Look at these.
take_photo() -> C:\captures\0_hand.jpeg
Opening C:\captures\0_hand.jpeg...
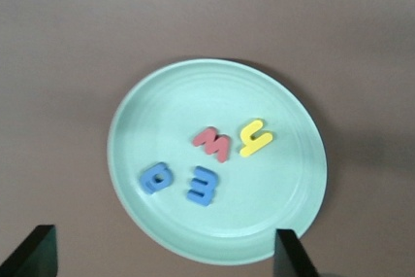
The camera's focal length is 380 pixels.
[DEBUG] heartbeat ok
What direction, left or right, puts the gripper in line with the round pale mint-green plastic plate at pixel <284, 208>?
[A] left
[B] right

[B]

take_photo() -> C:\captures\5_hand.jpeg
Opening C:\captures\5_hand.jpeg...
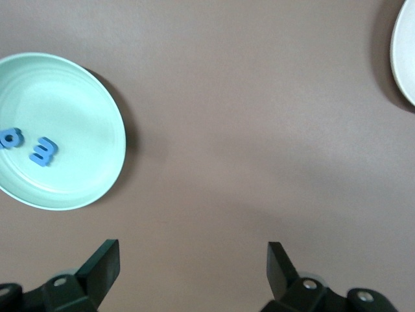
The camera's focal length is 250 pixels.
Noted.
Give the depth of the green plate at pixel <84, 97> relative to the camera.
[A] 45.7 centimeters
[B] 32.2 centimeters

[B]

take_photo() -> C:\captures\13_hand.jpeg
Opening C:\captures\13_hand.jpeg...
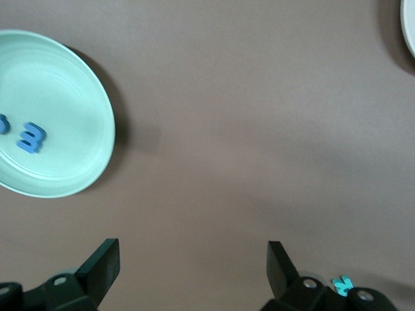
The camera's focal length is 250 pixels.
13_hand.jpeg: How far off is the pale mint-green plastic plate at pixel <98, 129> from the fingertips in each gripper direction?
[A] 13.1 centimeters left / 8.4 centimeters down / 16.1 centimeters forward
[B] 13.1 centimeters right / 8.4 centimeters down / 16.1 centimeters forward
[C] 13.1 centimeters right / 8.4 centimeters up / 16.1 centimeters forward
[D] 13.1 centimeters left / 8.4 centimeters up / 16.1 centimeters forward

[D]

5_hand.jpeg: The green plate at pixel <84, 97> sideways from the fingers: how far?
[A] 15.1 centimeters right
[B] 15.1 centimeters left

[B]

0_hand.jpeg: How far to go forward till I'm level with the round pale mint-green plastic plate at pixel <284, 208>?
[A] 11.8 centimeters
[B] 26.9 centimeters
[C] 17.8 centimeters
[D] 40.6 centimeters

[C]

